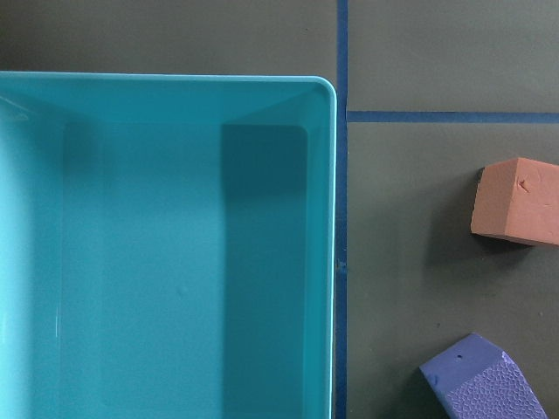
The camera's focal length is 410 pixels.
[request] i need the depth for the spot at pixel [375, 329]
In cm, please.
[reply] 36.5 cm.
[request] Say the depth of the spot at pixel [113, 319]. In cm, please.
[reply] 35.9 cm.
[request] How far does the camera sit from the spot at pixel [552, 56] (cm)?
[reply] 36.7 cm.
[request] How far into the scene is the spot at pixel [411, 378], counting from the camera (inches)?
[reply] 14.4 in.
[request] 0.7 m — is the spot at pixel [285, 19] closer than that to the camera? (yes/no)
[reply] Yes.
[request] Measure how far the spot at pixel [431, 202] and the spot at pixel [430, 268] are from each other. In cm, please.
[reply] 6.0 cm.
